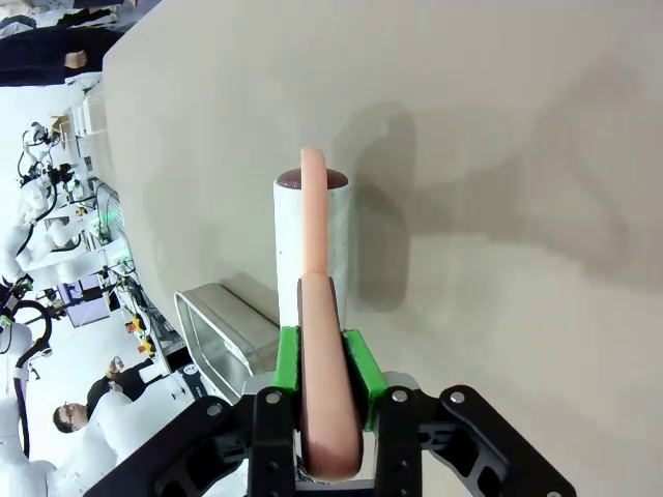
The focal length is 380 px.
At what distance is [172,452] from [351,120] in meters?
0.202

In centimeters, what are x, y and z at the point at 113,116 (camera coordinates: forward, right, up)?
(65.3, -45.9, 29.4)

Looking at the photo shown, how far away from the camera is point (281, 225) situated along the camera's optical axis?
19.7cm

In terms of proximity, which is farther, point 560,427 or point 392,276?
point 392,276

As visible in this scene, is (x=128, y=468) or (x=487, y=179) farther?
(x=487, y=179)

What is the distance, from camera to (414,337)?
0.243m

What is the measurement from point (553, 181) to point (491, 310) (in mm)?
79

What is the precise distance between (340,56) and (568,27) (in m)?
0.137

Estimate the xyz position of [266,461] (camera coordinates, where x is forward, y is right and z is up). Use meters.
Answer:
(0.080, -0.016, -0.049)

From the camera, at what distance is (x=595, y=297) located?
0.480 feet

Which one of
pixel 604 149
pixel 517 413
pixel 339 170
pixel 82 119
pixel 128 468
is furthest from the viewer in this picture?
pixel 82 119

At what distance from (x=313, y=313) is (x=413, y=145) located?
0.108m

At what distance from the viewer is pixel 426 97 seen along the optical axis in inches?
7.11

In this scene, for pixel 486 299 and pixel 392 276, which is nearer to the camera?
pixel 486 299

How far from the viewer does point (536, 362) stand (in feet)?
0.590

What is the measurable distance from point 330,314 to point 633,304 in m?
0.140

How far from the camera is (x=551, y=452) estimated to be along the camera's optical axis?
0.184m

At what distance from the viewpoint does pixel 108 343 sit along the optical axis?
315.5cm

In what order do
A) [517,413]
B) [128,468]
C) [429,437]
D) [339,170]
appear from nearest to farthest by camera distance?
[128,468], [429,437], [517,413], [339,170]

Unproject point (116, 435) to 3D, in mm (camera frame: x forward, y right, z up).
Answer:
(665, -477, -395)

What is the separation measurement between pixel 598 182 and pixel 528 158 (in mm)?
35

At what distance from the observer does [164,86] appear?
1.342ft

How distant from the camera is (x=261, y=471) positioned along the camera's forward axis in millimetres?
77
